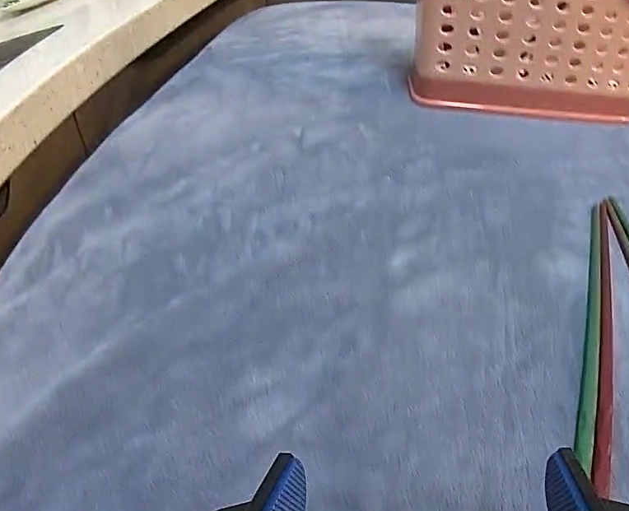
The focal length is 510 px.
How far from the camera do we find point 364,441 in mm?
175

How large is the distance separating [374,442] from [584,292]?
0.127 meters

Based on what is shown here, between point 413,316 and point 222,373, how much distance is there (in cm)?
8.5

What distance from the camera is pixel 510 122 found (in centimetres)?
33.6

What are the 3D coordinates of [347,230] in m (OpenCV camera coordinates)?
(0.017, -0.013, 0.258)

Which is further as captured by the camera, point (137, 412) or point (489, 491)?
point (137, 412)

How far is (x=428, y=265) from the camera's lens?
236mm

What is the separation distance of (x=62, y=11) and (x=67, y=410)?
0.570m

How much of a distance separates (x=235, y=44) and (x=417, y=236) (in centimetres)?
33.8

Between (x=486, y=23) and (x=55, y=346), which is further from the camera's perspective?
(x=486, y=23)

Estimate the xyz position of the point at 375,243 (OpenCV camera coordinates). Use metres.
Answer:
(0.030, -0.006, 0.249)

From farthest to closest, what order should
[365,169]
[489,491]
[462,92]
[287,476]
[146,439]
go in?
[462,92]
[365,169]
[146,439]
[489,491]
[287,476]

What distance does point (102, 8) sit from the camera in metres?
0.497

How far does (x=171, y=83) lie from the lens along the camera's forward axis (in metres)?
0.424

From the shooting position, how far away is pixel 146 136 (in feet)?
1.162

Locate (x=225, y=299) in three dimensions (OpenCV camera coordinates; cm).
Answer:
(-4.1, 1.9, 23.0)

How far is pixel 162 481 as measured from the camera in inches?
6.69

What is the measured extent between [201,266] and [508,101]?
0.806 feet

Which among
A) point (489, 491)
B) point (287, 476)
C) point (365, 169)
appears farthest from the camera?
point (365, 169)

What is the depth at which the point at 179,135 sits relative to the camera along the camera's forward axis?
1.139ft

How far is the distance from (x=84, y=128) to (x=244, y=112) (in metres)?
0.165

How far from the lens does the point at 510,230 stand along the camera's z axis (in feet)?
0.824

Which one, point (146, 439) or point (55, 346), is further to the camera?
point (55, 346)
